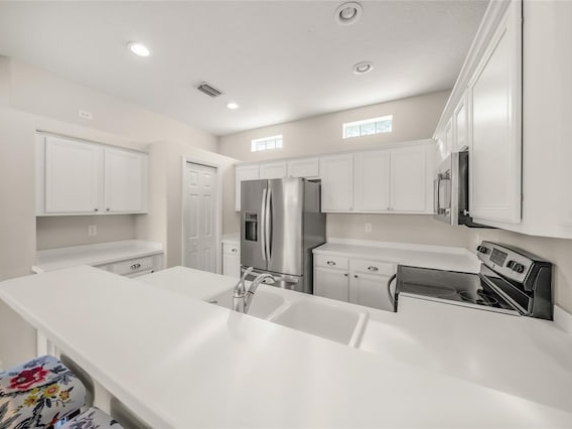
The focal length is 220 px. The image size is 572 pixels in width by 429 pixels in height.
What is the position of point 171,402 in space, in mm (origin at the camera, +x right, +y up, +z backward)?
(-207, -339, -398)

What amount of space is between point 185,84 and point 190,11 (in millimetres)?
1042

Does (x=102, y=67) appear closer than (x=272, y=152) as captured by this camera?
Yes

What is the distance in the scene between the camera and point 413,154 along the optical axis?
2.61 meters

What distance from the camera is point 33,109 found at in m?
2.26

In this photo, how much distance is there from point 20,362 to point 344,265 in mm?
3198

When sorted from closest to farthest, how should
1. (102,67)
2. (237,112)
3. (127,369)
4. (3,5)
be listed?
(127,369) → (3,5) → (102,67) → (237,112)

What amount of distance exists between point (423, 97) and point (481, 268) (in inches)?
87.2

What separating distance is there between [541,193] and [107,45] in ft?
10.2

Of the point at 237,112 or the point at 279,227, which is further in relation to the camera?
the point at 237,112

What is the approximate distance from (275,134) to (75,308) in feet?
11.9

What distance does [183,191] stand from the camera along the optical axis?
2981 millimetres

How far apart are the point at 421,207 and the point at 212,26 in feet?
8.87

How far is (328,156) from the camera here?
307cm

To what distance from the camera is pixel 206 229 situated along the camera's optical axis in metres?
3.50

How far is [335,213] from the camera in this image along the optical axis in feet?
11.0

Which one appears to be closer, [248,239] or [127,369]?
[127,369]

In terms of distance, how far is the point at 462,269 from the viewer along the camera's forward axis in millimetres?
2052

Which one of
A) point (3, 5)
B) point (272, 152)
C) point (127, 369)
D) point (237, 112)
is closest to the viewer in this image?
point (127, 369)

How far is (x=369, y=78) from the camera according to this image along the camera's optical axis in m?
2.47

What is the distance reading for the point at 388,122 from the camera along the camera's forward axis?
306 centimetres

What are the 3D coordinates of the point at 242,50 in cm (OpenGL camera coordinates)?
(-41, 152, -205)

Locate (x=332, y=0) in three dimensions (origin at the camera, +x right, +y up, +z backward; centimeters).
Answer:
(33, 151, -156)
